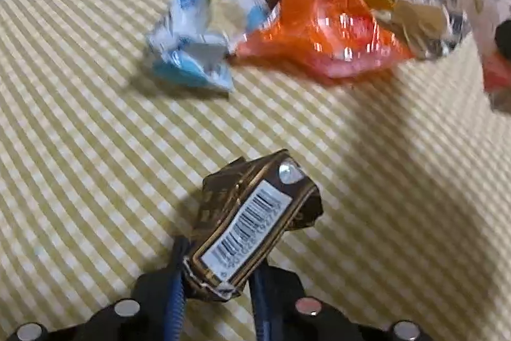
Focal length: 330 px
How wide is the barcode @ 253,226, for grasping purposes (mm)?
about 12 millimetres
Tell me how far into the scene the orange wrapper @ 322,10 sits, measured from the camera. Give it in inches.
about 6.8 inches
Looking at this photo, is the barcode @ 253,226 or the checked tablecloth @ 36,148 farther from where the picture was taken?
the checked tablecloth
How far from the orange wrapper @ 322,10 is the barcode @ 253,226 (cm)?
about 13.9 centimetres
